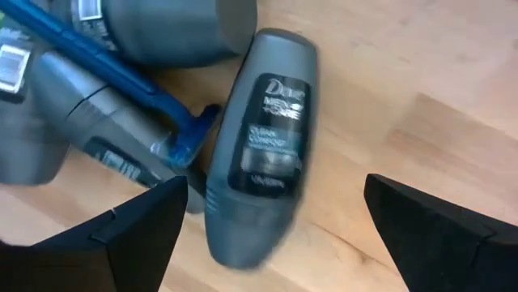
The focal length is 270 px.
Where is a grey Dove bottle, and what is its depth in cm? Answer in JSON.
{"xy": [263, 146], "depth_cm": 11.2}
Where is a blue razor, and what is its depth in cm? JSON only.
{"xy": [121, 73], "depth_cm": 12.0}
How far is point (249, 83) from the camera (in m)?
0.113
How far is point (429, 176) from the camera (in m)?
0.129
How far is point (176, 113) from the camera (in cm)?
13.1
